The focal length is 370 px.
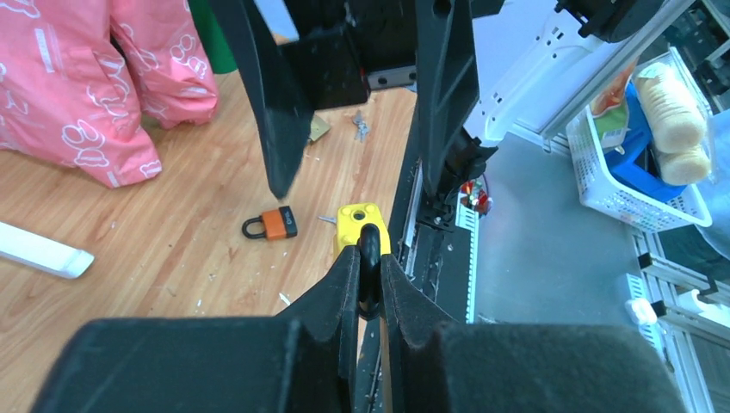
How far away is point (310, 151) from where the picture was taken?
0.640m

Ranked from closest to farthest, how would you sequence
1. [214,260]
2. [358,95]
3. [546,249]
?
[358,95], [214,260], [546,249]

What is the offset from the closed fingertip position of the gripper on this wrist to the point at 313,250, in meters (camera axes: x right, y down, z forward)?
(-0.083, 0.040, 0.392)

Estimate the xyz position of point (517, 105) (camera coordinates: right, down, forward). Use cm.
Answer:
(20.4, -14.6, 51.6)

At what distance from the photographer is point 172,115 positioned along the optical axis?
0.518 meters

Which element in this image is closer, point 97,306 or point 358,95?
point 358,95

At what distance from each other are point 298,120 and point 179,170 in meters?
0.393

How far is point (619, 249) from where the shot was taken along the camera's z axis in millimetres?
772

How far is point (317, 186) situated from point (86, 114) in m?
0.310

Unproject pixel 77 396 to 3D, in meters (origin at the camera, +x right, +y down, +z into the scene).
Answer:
(-0.024, 0.015, 0.030)

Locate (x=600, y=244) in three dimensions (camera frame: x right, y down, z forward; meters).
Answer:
(0.473, 0.071, 0.762)

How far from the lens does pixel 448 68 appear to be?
0.178 meters

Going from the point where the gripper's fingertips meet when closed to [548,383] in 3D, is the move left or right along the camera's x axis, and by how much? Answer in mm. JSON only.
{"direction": "right", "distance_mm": 16}

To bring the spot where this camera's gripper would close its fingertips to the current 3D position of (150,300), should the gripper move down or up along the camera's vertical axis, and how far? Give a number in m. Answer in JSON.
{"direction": "down", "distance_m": 0.088}

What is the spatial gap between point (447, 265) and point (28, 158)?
0.603 m

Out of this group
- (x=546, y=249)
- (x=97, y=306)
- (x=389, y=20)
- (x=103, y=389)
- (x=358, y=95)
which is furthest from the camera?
(x=546, y=249)

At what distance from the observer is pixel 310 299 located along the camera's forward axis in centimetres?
9.1

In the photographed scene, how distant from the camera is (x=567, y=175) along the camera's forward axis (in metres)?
0.855

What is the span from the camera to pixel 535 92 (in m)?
0.502

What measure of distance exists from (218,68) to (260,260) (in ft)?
0.933

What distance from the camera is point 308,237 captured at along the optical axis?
552 mm

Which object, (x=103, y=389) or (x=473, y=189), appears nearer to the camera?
(x=103, y=389)

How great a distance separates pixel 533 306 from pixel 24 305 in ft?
2.233

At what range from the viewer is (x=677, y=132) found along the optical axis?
0.682 meters

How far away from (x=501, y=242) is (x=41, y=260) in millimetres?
656

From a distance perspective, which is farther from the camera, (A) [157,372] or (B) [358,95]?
(B) [358,95]

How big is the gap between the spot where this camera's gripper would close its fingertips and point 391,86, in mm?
129
